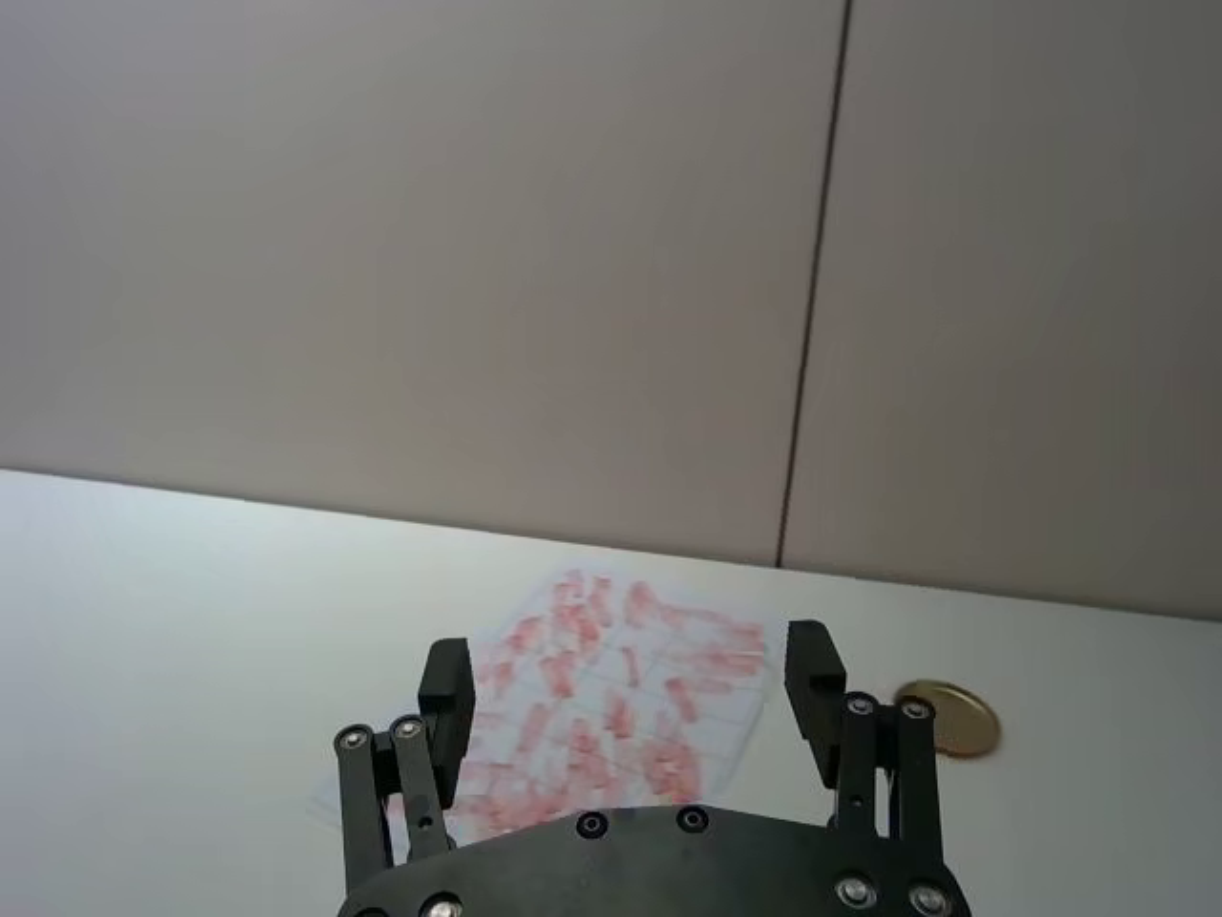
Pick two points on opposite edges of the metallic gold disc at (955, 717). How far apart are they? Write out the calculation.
Real size ≈ 5.9 cm
Edges: (924, 680), (985, 753)
Size in pixels = √((985 − 924)² + (753 − 680)²) = 95 px
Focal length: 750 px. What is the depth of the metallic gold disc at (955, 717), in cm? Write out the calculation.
Depth = focal length × real size / size in pixels = 750 × 5.9 / 95 = 46.6 cm
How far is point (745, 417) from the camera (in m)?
0.595
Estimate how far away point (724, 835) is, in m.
0.113
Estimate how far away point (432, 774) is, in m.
0.136
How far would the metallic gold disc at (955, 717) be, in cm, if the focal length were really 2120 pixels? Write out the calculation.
Depth = focal length × real size / size in pixels = 2120 × 5.9 / 95 = 131.7 cm
